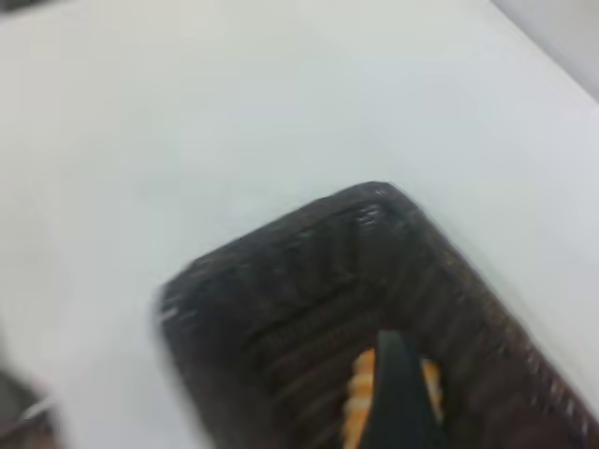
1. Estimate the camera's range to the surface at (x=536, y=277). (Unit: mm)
461 mm
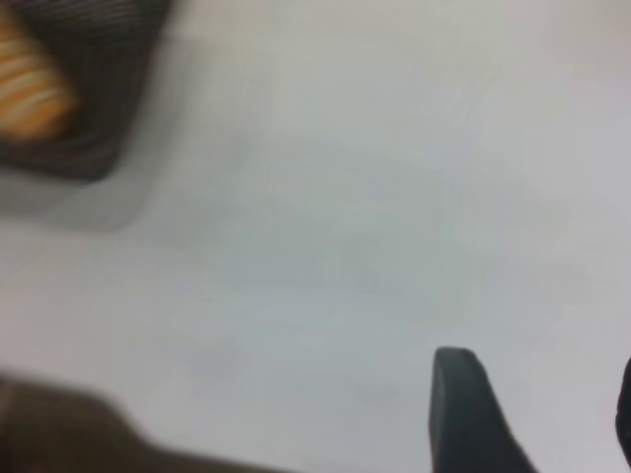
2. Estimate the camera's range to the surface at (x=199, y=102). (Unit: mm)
525 mm
